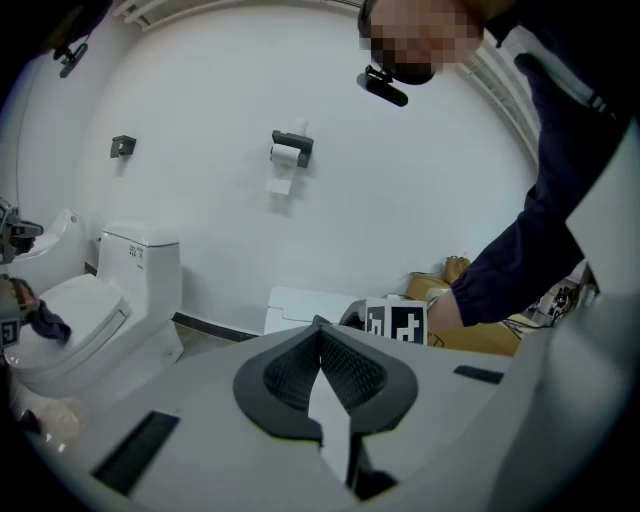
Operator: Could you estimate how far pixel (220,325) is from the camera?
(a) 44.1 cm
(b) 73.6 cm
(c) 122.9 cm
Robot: (b)
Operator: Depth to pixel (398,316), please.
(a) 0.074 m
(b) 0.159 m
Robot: (b)
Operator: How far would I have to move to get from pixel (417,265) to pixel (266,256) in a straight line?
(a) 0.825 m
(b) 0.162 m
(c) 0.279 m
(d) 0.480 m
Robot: (a)
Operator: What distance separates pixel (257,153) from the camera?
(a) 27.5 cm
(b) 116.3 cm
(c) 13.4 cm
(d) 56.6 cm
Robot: (d)
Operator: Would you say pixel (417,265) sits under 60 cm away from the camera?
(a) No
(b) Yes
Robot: (a)
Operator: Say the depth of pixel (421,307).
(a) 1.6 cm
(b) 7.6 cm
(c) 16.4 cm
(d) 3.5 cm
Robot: (c)
